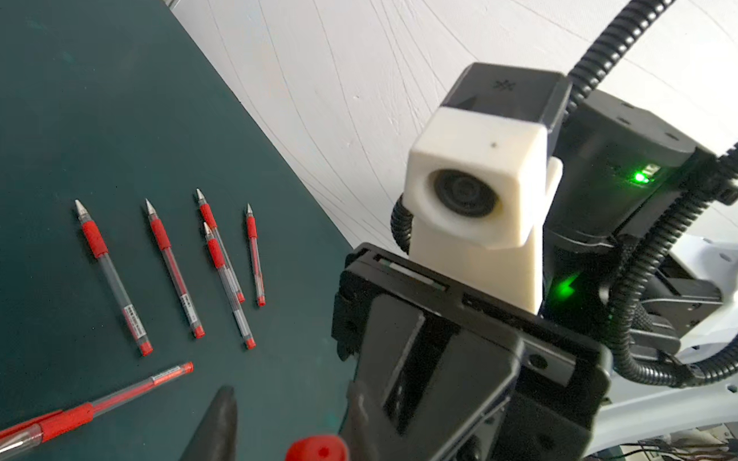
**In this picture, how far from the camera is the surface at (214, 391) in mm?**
313

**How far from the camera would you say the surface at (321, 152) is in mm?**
697

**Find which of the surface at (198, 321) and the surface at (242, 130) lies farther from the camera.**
surface at (242, 130)

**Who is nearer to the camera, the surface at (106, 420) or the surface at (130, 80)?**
surface at (106, 420)

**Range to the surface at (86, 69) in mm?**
368

